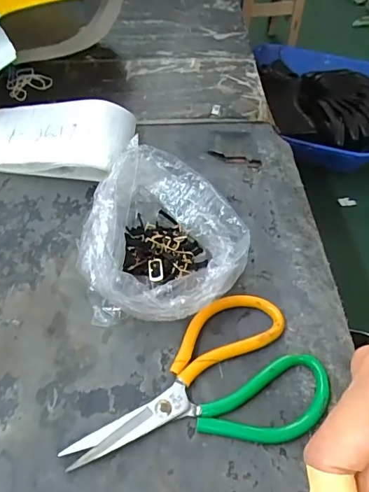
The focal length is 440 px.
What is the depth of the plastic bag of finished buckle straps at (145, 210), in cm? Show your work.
Opposite edges: (137, 135), (137, 319)
Actual span ≈ 15.2 cm
Span in the image = 319 − 135 = 184 px
Distance = focal length × actual span / span in the image = 440 × 15.2 / 184 = 36.3 cm
